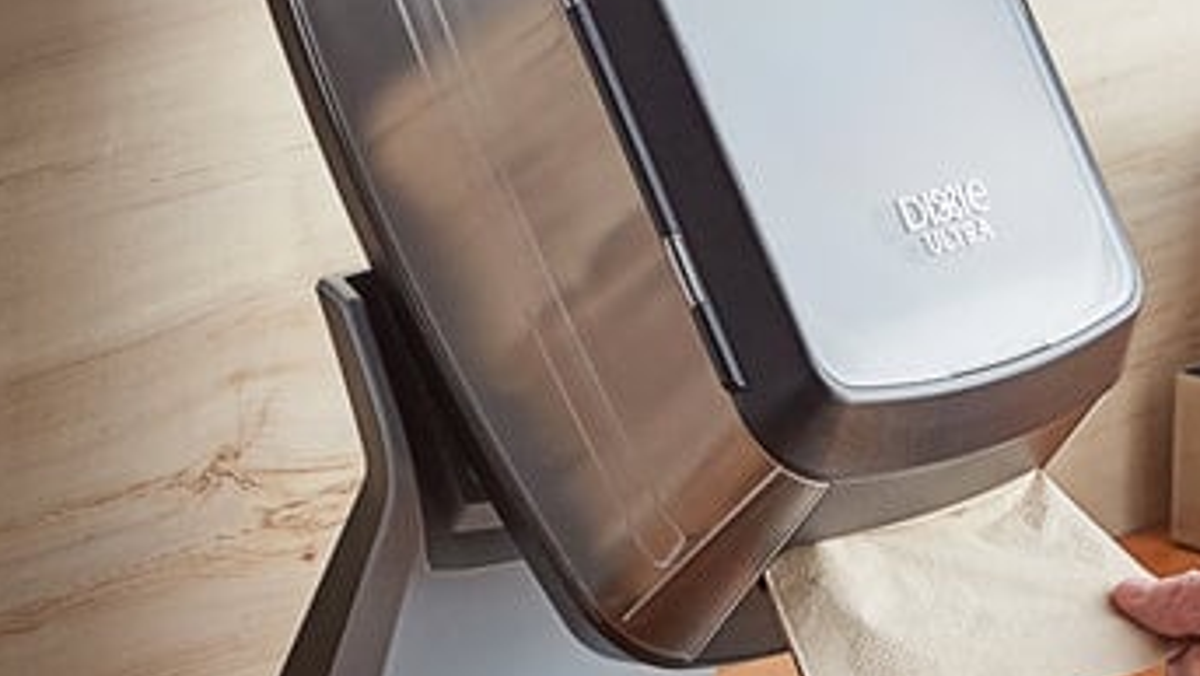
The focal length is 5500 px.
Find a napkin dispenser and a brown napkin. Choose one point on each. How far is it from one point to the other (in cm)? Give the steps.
Napkin dispenser: pixel (579, 75), depth ≈ 172.4 cm
Brown napkin: pixel (956, 618), depth ≈ 177.1 cm
Difference across the image ≈ 21.2 cm
Depth difference = 177.1 − 172.4 = 4.7 cm
Distance = √(difference across the image² + depth difference²) = √(21.2² + 4.7²) = 21.7 cm
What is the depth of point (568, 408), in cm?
175.9
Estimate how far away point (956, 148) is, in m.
1.767
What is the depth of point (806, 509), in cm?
172.9
